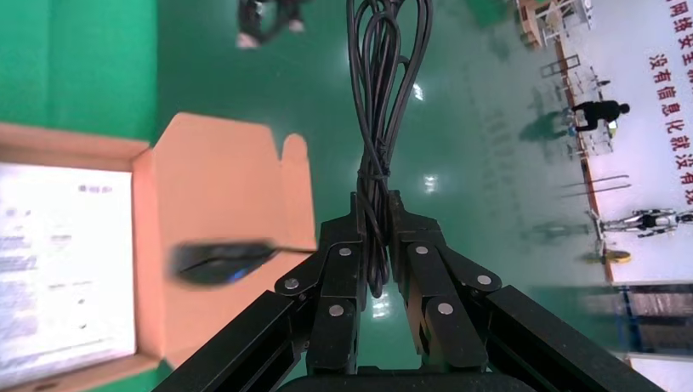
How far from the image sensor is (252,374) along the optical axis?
84mm

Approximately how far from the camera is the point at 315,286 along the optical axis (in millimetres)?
103

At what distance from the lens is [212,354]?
0.077 m

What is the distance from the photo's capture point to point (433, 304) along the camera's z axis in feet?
0.294

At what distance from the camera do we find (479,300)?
9.8 cm

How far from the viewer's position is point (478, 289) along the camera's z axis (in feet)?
0.319

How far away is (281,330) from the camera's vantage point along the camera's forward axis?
9.1 centimetres
